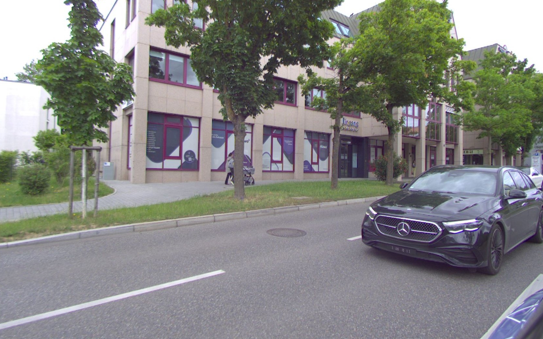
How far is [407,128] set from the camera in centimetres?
2615

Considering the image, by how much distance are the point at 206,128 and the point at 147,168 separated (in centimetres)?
393

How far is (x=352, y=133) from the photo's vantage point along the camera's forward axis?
87.9 feet

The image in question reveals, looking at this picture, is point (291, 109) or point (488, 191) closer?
point (488, 191)

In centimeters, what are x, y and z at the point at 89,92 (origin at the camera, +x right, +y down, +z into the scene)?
(-424, -173, 729)

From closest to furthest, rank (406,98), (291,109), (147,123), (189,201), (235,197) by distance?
(189,201) → (235,197) → (147,123) → (406,98) → (291,109)

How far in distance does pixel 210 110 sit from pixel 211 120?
562 mm

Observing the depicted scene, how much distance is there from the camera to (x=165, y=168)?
56.7 feet

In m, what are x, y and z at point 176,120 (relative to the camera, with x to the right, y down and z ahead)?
(-5.30, -2.64, 17.69)

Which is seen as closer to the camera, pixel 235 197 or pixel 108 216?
pixel 108 216

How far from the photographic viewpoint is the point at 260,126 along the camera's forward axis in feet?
67.9

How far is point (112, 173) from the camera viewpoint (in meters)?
18.6

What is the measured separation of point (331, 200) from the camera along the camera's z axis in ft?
36.6

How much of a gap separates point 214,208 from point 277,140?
14080 millimetres

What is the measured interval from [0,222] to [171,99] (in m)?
11.4

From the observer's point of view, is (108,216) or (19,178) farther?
(19,178)

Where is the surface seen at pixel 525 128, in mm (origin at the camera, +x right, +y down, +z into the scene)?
(23041, -3623, 30216)

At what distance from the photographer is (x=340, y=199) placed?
1149cm

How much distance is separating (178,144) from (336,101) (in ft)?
28.6

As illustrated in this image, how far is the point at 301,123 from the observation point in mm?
23002

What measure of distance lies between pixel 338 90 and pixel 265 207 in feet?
27.0

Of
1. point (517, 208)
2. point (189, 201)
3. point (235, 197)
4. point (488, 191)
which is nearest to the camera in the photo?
point (517, 208)

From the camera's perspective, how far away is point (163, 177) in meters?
17.2
